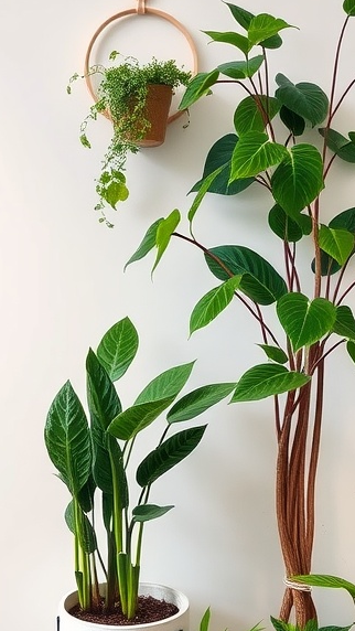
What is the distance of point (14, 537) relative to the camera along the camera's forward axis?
6.01 feet

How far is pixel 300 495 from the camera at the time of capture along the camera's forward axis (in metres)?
1.68

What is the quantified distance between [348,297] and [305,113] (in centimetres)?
46

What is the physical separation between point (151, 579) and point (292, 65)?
4.10ft

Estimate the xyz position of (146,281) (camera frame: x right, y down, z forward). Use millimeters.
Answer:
(-75, -78, 1847)

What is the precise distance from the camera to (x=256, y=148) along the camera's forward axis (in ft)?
4.68

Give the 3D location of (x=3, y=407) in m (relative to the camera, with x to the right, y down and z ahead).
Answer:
(-0.41, 0.22, 1.83)

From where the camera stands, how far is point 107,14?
184cm

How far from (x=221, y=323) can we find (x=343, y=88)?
24.2 inches

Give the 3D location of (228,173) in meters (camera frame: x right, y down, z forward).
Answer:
(0.11, -0.30, 1.72)

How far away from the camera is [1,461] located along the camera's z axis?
1.83 metres

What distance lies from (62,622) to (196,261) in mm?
857

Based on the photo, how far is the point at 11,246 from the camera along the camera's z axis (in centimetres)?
184

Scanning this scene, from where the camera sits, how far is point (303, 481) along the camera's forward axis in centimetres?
174

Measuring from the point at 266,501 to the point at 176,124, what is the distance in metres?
0.91

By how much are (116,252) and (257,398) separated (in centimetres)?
60

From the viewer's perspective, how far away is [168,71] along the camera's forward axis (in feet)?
5.67

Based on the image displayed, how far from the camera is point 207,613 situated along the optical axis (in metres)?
1.65
